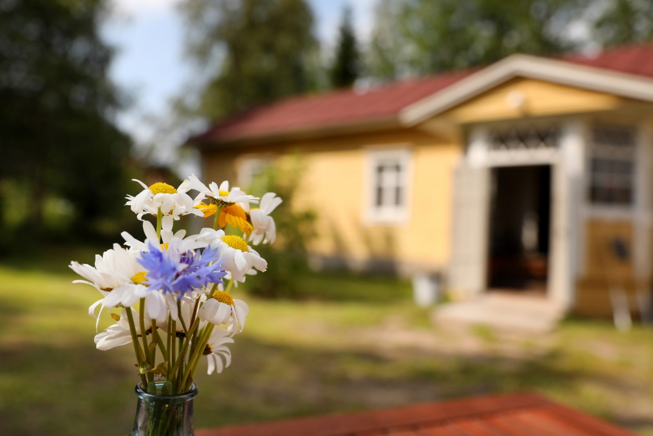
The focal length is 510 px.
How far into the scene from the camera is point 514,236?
1191cm

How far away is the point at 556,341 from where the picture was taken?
597 centimetres

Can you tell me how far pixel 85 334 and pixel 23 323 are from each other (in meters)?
0.86

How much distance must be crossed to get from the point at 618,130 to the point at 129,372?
23.8 ft

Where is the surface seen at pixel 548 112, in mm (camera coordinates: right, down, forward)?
(3227, -1523, 7422)

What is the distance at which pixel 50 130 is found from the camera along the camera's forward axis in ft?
42.8

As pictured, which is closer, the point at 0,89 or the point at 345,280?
the point at 345,280

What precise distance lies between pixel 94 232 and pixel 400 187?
400 inches

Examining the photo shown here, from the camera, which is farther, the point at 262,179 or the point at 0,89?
the point at 0,89

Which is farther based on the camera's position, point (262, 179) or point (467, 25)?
point (467, 25)

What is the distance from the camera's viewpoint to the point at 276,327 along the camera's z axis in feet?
20.0

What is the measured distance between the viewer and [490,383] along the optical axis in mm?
4379

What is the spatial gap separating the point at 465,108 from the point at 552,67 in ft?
4.45

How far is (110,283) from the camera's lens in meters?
0.74

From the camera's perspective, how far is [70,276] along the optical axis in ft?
32.7

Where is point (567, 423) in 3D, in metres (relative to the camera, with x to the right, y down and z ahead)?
(0.85, 0.72, 1.80)

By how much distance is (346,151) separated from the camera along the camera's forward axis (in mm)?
11500

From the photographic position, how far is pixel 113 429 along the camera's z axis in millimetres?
3049

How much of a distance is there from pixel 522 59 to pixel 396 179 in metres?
4.00

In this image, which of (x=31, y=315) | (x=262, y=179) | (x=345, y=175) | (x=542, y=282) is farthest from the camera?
(x=345, y=175)

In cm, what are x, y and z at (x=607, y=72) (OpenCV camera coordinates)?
(375, -194, 681)

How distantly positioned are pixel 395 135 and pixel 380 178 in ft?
3.24

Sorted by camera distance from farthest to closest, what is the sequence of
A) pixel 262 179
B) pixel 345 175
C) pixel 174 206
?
pixel 345 175 > pixel 262 179 > pixel 174 206
